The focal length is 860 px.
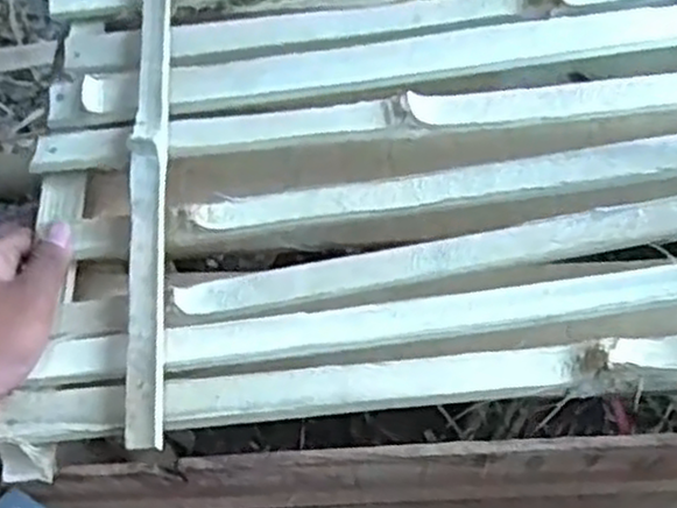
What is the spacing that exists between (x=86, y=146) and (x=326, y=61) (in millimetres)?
172

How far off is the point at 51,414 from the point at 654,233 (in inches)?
14.03

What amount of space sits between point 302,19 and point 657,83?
9.56 inches

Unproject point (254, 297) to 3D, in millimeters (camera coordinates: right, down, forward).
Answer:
(-49, 27, 506)

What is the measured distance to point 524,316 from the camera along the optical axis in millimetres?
478

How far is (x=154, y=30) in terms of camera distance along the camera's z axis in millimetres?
602

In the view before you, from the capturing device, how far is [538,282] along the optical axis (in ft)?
1.63

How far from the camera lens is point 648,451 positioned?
1.637ft

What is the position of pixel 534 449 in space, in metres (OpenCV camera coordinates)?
(0.116, 0.116, 0.497)

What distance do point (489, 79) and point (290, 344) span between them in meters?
0.24

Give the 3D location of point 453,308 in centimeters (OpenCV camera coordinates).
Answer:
(6.6, 3.2, 48.8)

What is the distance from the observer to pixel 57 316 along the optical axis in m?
0.50

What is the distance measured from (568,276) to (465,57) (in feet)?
0.60

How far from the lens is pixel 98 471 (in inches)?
19.54

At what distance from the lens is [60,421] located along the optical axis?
0.47 metres

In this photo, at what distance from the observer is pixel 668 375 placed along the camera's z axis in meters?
0.44

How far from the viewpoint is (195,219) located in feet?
1.75
